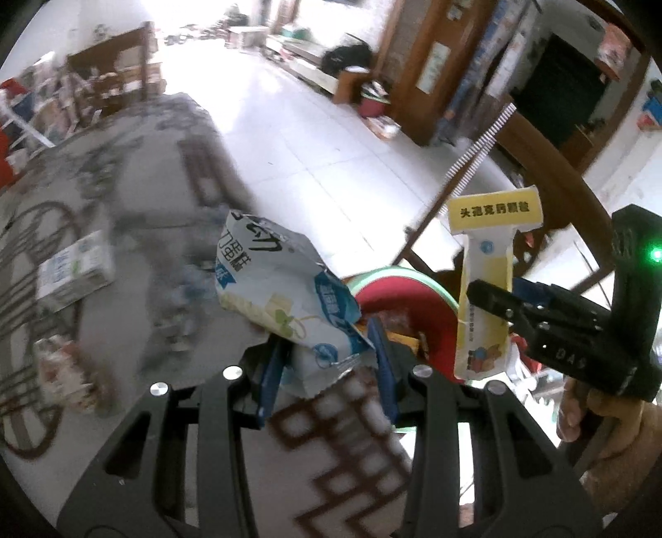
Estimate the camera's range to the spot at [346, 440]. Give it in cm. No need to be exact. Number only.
18

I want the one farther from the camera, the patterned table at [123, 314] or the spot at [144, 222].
spot at [144, 222]

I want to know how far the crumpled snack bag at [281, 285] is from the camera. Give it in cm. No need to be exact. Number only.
10

